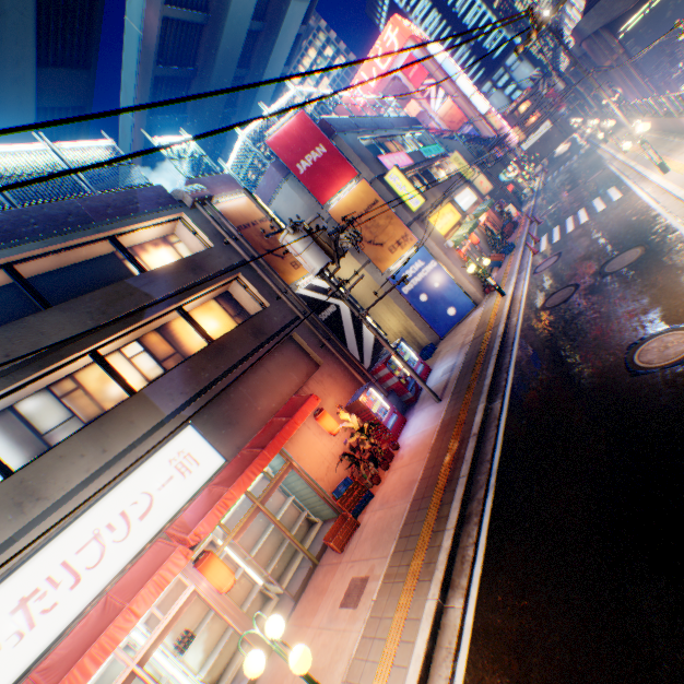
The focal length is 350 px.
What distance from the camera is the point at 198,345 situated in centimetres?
1188

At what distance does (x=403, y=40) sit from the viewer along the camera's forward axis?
179 feet

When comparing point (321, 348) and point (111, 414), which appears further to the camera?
point (321, 348)

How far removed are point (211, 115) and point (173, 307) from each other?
2411 centimetres

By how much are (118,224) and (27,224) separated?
222cm

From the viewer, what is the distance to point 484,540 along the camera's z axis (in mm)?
6446

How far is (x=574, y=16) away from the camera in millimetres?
31145

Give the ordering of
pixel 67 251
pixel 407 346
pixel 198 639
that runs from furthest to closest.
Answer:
1. pixel 407 346
2. pixel 67 251
3. pixel 198 639

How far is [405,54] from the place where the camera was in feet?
181

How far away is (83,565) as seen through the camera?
7.12 m

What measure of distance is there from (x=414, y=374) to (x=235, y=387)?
19.9ft

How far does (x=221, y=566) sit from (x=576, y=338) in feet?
34.6

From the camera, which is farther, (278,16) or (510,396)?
(278,16)

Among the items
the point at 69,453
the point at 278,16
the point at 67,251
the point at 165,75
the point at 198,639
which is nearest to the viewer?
the point at 69,453

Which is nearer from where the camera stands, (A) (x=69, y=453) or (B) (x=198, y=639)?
(A) (x=69, y=453)

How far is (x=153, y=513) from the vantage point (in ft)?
27.0

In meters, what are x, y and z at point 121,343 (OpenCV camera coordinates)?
(-6.41, 0.05, 10.26)

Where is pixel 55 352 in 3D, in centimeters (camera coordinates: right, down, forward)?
(-689, 25, 847)

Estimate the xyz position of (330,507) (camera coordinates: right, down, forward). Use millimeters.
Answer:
(-353, 5173, 10909)

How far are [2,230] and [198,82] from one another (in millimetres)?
23025

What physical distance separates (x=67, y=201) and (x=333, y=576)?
42.7 feet

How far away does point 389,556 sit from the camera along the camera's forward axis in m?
7.73

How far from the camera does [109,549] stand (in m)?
7.48
